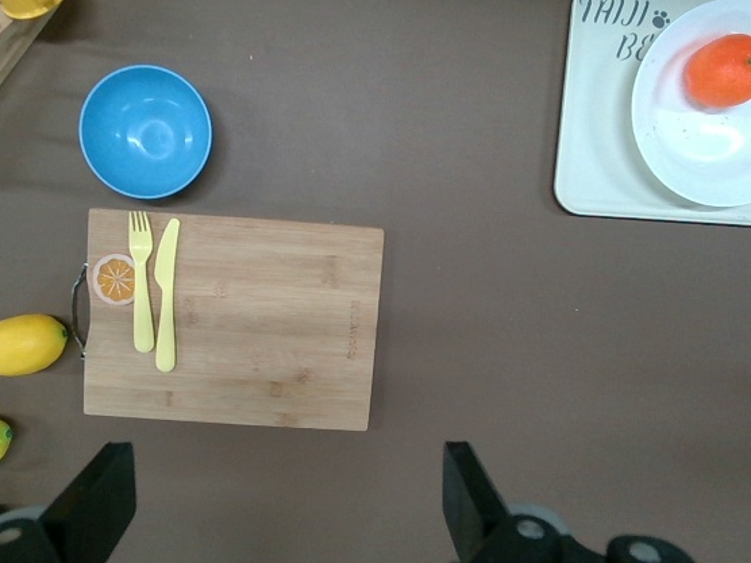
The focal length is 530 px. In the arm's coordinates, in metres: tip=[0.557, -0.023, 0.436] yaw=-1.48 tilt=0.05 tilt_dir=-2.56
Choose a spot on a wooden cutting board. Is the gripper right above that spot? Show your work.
Wooden cutting board: pixel (274, 296)
Spot straight below the gripper: (306, 262)
Offset right in the picture ≈ -0.036 m
Offset up in the picture ≈ -0.037 m
Picture right, in the arm's axes = (cos(yaw), sin(yaw)) = (cos(-1.48), sin(-1.48)) = (0.091, -0.996)
Picture up, in the arm's axes = (-sin(yaw), cos(yaw)) = (0.996, 0.091)
Move = offset right × picture right + offset up × picture up = -0.036 × (0.091, -0.996) + (-0.037) × (0.996, 0.091) = (-0.040, 0.032) m
Target = tip + move = (0.557, -0.023) + (-0.040, 0.032) = (0.517, 0.009) m
Distance to move = √((-0.040)² + 0.032²) = 0.051 m
Lined up (within 0.02 m)? 0.051 ≥ 0.02, so no
